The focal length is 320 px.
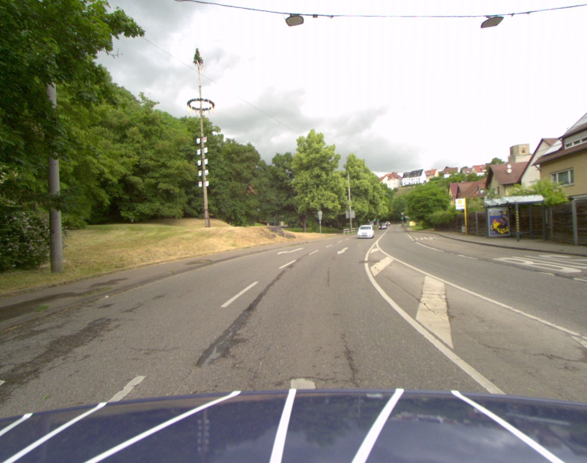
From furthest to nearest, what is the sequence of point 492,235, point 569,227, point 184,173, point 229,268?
point 184,173, point 492,235, point 569,227, point 229,268

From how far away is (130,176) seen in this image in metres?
35.8

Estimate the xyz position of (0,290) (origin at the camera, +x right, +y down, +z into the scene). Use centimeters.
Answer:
(-769, 156, 830)

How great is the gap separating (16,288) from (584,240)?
21.1 m

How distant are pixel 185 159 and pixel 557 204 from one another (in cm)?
4123

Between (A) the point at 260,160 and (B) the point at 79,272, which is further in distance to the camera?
(A) the point at 260,160

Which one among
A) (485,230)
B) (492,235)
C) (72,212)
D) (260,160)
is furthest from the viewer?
(260,160)

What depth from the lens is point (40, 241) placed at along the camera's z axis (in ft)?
37.2

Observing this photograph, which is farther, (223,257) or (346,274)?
(223,257)

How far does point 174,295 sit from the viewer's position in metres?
8.27

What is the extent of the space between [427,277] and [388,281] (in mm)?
1374

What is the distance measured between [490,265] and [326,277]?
21.9ft

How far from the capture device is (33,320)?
18.9 feet

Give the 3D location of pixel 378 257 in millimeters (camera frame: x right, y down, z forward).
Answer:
(4138, 1291, 15475)

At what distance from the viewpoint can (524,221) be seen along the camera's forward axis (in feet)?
69.5

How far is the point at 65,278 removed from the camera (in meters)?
10.2

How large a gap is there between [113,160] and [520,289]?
2650 centimetres

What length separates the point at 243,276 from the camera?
1105cm

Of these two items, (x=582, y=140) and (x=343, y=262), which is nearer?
(x=343, y=262)

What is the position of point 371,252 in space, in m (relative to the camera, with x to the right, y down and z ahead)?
(4.49, 1.21, 18.32)

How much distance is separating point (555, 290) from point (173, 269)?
12.2 metres

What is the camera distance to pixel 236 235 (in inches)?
1040

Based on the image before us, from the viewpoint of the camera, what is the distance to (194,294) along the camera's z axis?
27.3ft
